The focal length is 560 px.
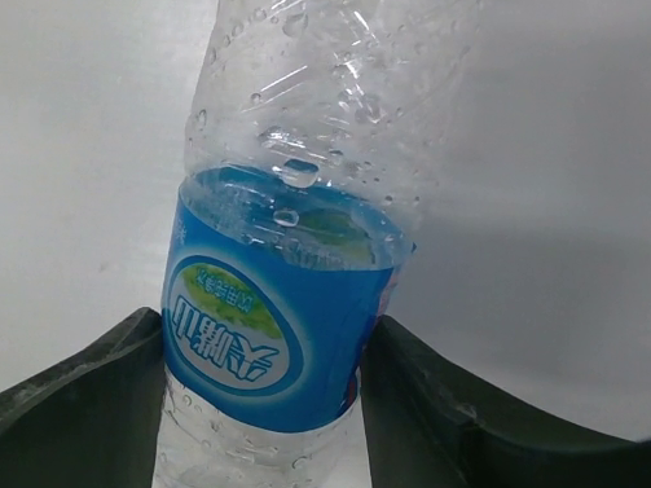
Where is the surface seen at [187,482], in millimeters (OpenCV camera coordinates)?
(-35, 60, 136)

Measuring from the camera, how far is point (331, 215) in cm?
12.0

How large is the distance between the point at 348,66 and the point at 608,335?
0.11 meters

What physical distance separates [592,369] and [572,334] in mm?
12

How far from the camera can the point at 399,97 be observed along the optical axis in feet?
0.50

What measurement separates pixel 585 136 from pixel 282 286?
0.321 ft

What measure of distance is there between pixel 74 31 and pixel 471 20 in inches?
4.80

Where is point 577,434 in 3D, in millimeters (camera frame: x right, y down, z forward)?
(33, 25, 75)

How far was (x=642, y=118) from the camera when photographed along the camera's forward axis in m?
0.15

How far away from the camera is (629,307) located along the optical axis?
0.540 feet

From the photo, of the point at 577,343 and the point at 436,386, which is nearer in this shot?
the point at 436,386

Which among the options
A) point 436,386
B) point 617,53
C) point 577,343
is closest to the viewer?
point 436,386

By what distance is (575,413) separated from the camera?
17.5cm

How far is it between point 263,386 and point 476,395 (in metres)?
0.04

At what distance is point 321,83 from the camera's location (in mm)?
146

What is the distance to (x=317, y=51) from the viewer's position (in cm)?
14.6

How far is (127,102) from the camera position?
0.18 metres

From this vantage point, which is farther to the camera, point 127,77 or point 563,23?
point 127,77

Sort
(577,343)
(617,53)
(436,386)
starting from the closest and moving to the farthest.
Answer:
(436,386) < (617,53) < (577,343)

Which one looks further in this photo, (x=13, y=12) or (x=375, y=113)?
(x=13, y=12)

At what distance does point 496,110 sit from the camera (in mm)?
158

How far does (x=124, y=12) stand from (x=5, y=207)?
85 millimetres

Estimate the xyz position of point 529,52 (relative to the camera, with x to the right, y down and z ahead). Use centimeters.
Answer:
(5.3, -5.0, 15.3)
